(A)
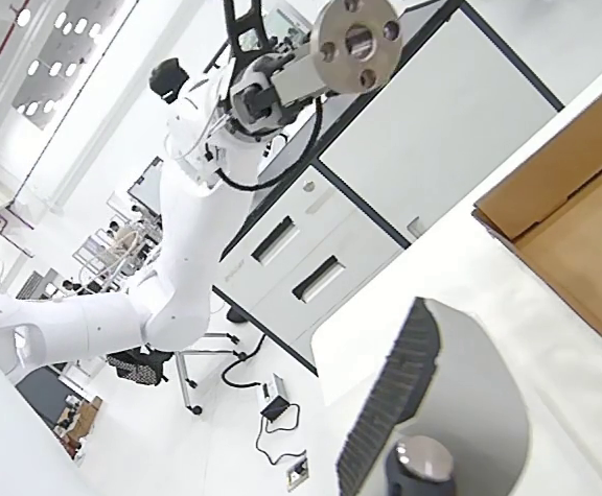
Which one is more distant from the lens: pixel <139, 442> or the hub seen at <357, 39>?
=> Pixel <139, 442> is more distant.
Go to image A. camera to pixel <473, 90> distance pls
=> I'd say 109.7 cm.
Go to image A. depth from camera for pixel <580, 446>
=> The depth is 42.5 cm.
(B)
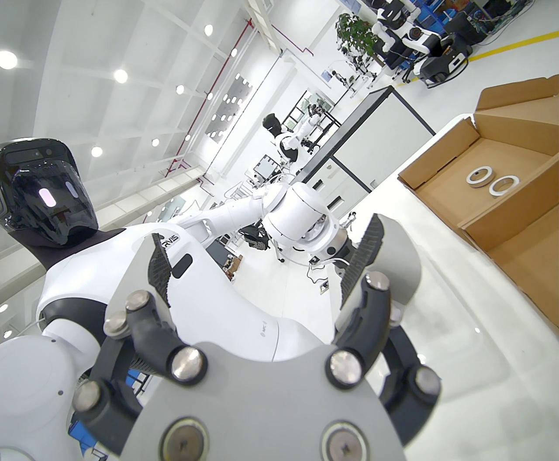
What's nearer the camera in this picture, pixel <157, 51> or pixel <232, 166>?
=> Pixel <157, 51>.
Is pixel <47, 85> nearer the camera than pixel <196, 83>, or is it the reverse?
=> Pixel <47, 85>.
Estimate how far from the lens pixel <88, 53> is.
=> Depth: 270.0 cm.
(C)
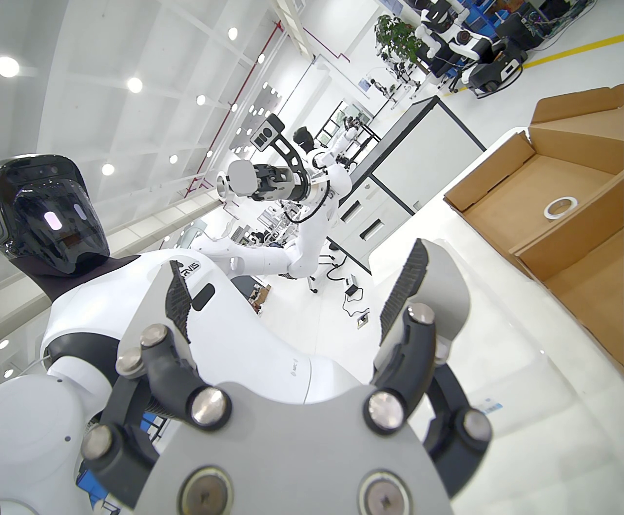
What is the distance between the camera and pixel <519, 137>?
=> Somewhere near 49.7 cm.
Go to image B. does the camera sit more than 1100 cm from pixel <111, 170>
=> No.
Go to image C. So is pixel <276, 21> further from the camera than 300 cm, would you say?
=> Yes.
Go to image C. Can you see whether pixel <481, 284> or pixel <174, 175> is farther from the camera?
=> The more distant is pixel <174, 175>.
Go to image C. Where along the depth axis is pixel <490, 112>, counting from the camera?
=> It's about 238.7 cm away.
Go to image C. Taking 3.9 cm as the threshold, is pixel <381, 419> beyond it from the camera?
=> Yes.
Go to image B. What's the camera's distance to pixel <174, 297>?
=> Depth: 37.5 cm.
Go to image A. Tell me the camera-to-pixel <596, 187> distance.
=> Estimated at 65.6 cm.
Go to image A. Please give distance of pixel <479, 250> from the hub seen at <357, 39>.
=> About 48.2 cm.
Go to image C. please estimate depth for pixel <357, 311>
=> Roughly 212.4 cm.
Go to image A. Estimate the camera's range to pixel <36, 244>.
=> 543.3 cm, roughly.
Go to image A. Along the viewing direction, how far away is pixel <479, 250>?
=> Somewhere near 74.0 cm.
